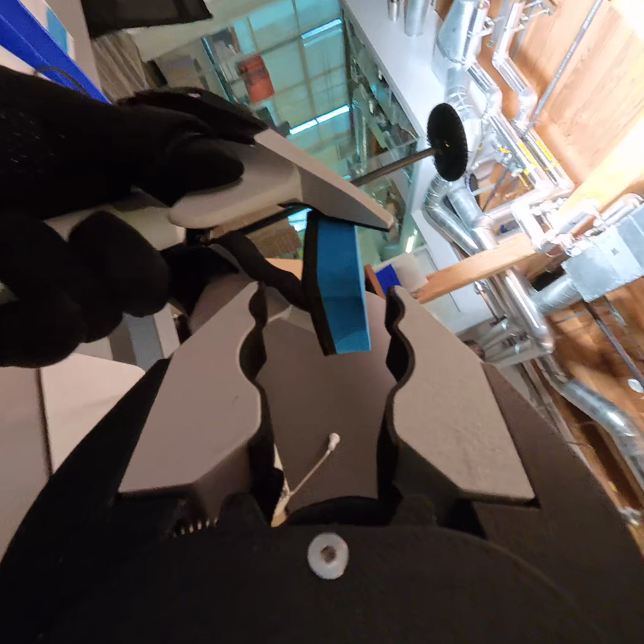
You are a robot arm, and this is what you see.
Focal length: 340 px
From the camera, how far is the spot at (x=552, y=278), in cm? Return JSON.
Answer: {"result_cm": 337.6}
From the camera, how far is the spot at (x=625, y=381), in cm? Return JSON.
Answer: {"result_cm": 345.4}
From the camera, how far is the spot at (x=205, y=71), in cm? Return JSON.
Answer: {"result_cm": 447.9}
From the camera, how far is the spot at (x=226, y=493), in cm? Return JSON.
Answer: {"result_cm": 6.7}
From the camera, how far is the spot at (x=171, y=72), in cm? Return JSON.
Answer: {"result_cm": 436.4}
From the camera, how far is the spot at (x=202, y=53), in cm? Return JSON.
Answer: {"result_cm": 437.0}
